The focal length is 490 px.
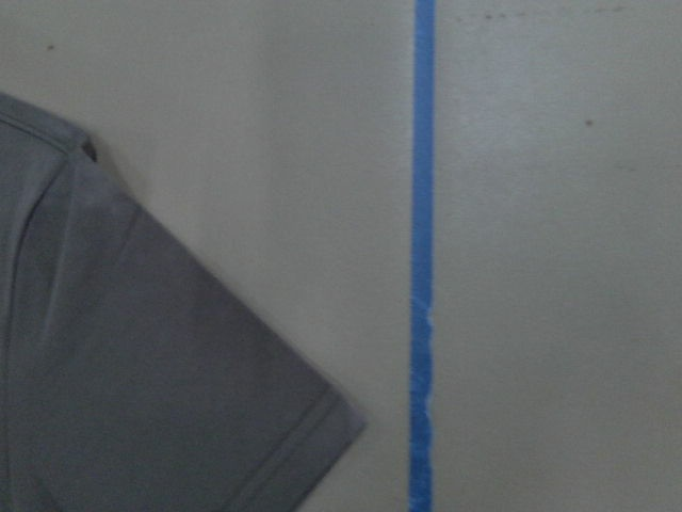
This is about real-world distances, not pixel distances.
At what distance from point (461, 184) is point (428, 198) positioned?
17mm

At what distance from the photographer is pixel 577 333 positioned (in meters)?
0.213

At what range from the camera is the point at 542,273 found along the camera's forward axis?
220 mm

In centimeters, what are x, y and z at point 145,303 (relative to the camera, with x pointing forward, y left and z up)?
(24.6, 9.8, -2.4)

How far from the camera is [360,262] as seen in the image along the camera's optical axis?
233 millimetres

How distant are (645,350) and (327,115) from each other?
0.591 ft

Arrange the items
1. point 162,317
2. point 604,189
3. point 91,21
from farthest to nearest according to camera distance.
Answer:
point 91,21 → point 162,317 → point 604,189

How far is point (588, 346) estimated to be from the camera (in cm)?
21.2

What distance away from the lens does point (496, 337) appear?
0.218 metres

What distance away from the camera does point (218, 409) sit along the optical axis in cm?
23.1

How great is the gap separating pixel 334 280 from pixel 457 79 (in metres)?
0.116

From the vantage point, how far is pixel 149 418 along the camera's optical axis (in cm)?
23.5

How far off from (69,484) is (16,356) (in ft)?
0.230

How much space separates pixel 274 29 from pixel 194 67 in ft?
0.157

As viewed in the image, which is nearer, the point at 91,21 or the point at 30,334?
the point at 30,334

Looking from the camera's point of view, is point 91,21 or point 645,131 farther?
point 91,21

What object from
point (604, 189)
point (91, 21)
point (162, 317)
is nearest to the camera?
point (604, 189)

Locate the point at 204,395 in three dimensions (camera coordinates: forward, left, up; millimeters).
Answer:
(233, 65, -67)

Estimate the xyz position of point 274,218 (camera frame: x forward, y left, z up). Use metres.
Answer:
(0.244, 0.034, 0.018)

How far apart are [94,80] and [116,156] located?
4.9 cm

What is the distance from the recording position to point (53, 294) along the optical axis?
0.254 metres

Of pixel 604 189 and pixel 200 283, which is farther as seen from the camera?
pixel 200 283

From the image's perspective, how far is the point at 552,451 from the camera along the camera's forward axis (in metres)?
0.206
